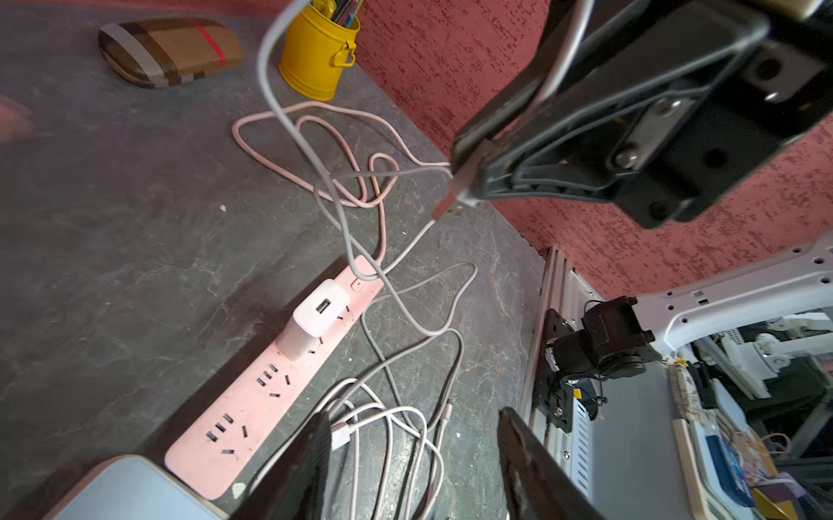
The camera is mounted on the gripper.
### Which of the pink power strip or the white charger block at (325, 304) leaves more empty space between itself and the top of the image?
the pink power strip

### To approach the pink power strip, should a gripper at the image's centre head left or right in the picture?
left

